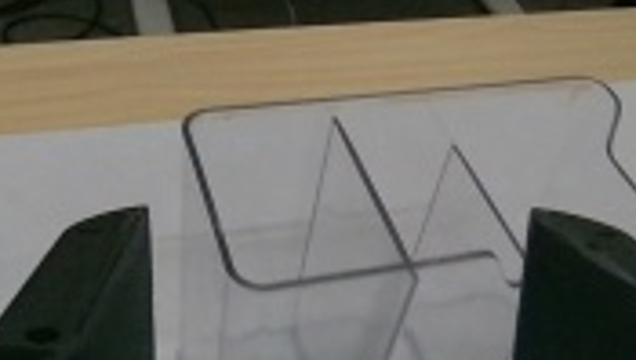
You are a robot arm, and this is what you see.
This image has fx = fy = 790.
Say the depth of the surface at (474, 67).
Options: 0.645 metres | 1.291 metres | 0.912 metres | 0.455 metres
0.455 metres

What is the distance between the camera and the surface at (12, 187)?
Options: 0.463 metres | 0.322 metres
0.322 metres

does the surface at (234, 1) sit further than 2 metres away from the lens
Options: No | Yes
No

Which of these two is further from the camera: the surface at (121, 16), the surface at (198, 78)?
Options: the surface at (198, 78) | the surface at (121, 16)
the surface at (121, 16)

Can you tell if the surface at (81, 121) is more than 0.16 metres away from the camera?
Options: No | Yes
Yes

